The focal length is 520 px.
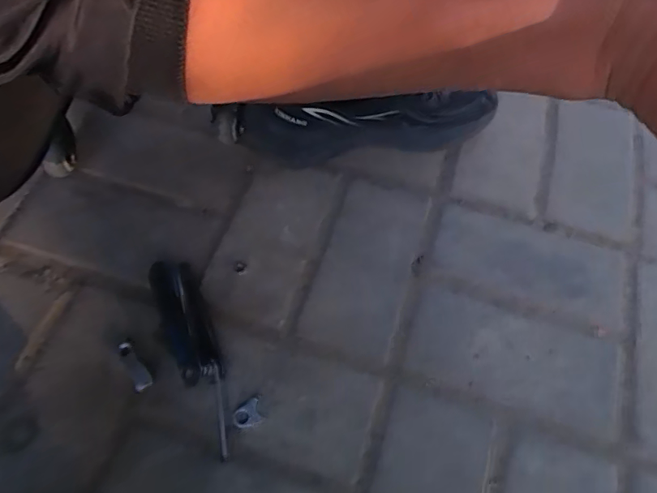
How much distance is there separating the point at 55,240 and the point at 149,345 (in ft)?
0.49

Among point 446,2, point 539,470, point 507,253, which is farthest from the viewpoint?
point 507,253

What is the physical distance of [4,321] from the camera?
0.57m

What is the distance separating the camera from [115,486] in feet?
1.30

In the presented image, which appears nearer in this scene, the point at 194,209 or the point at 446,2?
the point at 446,2

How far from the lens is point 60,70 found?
0.21 m

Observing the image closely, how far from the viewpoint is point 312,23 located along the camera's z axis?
20.5cm

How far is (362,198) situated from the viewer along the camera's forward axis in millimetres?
546

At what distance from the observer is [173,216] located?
53.1cm

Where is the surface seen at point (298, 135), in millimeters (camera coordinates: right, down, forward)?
(-30, -111, 523)

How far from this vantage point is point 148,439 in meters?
0.41

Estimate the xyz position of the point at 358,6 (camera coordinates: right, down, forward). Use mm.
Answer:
(11, -92, 200)

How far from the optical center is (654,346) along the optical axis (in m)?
0.47

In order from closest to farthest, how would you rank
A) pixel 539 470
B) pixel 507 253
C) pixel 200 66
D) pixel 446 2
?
pixel 446 2, pixel 200 66, pixel 539 470, pixel 507 253

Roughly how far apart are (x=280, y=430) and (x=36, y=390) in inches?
8.18

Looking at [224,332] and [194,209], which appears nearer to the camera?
[224,332]

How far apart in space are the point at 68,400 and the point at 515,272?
415 millimetres

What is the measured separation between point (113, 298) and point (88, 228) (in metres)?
0.08

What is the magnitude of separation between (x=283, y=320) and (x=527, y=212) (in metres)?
0.28

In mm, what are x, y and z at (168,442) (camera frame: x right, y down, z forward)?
(-127, 155, 413)

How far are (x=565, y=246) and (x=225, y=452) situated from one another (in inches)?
14.68

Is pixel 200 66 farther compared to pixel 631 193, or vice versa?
pixel 631 193

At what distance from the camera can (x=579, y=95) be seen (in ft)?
0.68
